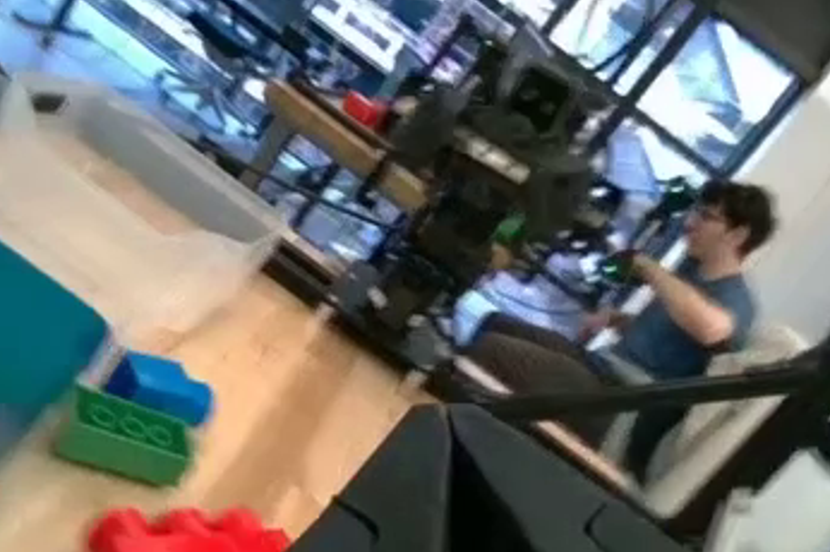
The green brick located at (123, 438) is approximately 1.3 inches in width.
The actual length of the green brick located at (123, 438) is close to 2.4 inches.
